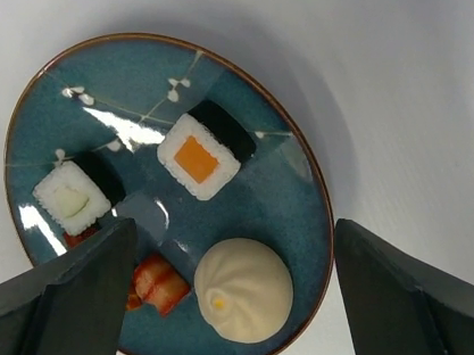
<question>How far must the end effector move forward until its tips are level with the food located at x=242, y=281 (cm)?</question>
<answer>Close to 2.5 cm.</answer>
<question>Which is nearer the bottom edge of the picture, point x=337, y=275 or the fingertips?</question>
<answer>Point x=337, y=275 is closer to the bottom edge than the fingertips.</answer>
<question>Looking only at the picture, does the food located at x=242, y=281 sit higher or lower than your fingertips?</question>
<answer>In the picture, the food located at x=242, y=281 appears lower than the fingertips.</answer>
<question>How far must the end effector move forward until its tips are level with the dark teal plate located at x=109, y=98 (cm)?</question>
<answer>Close to 11.9 cm.</answer>
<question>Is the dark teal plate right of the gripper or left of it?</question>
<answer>Left, that's it.</answer>
